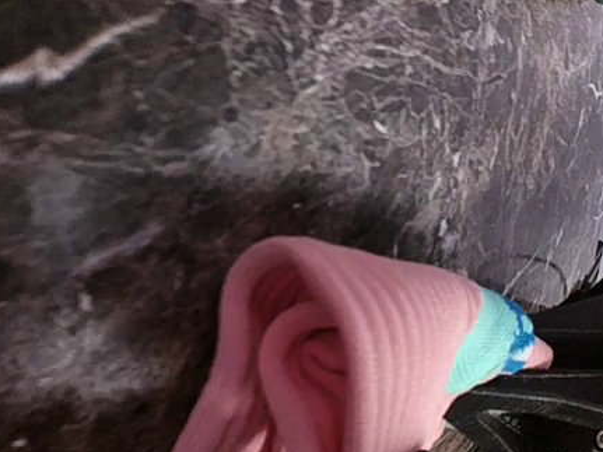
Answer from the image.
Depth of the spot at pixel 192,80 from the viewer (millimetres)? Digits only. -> 80
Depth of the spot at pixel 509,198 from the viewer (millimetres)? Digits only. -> 214
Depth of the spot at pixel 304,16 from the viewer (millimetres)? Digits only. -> 95
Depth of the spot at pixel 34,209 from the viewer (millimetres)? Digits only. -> 65
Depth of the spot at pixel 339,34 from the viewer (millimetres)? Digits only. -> 104
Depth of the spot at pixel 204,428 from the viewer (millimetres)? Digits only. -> 90
